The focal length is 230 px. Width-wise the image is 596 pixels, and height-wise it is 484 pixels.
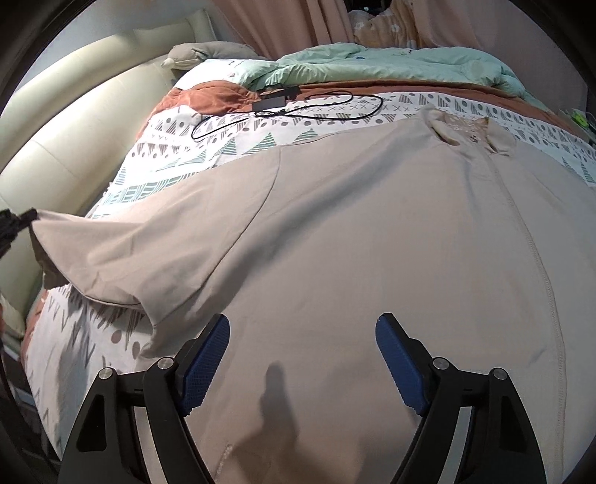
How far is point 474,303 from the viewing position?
0.131m

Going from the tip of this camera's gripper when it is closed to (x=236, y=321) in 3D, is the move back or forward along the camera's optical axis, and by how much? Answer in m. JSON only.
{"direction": "forward", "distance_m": 0.030}

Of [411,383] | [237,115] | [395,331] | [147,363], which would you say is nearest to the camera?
[411,383]

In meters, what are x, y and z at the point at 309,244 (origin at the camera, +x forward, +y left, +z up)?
(0.194, -0.007, 0.010)

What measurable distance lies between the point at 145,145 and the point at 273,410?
700 millimetres

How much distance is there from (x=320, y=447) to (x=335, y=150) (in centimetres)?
31.0

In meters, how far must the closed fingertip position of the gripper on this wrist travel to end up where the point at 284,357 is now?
0.034

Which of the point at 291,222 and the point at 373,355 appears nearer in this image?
the point at 373,355

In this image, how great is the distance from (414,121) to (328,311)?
322mm

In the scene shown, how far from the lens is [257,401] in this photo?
0.123 meters

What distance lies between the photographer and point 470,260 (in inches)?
5.92

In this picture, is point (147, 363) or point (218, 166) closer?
point (147, 363)

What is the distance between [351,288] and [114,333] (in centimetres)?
24.5

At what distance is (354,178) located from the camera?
23.3cm

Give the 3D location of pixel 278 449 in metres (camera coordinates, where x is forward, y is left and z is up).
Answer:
(0.100, 0.014, -0.115)

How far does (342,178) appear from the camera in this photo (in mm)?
236

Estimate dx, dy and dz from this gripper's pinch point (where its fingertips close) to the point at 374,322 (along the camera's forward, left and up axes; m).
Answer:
(0.013, -0.048, -0.008)

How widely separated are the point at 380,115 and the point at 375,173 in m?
0.222

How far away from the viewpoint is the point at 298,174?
259mm

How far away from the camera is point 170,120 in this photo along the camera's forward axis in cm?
49.2

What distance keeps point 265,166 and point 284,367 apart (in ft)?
0.804

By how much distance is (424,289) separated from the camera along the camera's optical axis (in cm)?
14.8

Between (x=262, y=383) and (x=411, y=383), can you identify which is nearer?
(x=411, y=383)

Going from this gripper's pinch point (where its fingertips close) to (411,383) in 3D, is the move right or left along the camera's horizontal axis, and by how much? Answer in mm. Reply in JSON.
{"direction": "right", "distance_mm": 36}

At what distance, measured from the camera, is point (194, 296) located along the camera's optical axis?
0.170 meters

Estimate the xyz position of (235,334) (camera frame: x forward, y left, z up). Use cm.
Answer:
(15.5, 4.7, -5.6)

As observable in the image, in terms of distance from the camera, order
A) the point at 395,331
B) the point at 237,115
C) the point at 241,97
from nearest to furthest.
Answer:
the point at 395,331 → the point at 237,115 → the point at 241,97
